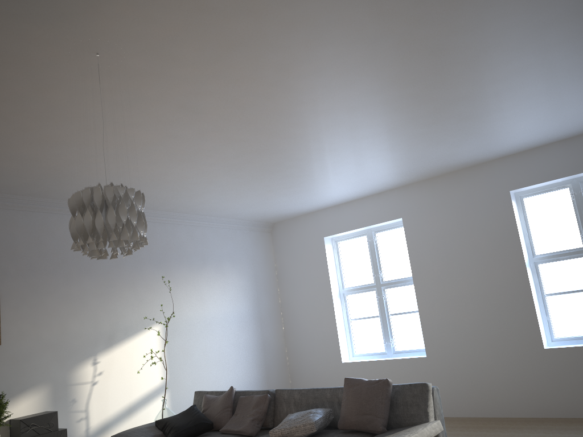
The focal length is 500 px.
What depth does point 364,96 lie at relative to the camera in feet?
11.6

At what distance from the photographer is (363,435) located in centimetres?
370

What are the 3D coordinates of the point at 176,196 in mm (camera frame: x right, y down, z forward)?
(-1235, -326, 5406)

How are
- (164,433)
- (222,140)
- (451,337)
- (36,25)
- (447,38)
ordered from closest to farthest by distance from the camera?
(36,25)
(447,38)
(222,140)
(164,433)
(451,337)

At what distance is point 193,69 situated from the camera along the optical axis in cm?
288

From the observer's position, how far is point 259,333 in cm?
697

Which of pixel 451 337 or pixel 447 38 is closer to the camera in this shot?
pixel 447 38

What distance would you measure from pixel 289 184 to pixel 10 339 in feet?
10.0

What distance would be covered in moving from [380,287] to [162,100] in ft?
14.2

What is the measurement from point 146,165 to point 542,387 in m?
4.53

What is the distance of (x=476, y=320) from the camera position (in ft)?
18.7

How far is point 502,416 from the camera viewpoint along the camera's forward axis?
5.47m

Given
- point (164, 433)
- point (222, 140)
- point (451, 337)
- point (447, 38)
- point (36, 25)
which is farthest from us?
point (451, 337)

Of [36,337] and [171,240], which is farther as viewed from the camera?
[171,240]

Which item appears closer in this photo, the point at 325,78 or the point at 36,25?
the point at 36,25

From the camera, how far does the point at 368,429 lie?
3.68 metres

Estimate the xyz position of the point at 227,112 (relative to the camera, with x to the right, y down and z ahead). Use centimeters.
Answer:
(-45, -79, 351)

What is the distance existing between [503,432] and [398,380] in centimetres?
154

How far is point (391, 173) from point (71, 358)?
3817mm

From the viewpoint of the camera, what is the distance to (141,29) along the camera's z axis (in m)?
2.45

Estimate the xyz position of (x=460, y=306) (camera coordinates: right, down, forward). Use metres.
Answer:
(1.95, 0.93, 5.82)

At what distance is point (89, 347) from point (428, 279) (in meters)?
3.85

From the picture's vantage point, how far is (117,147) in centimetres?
385
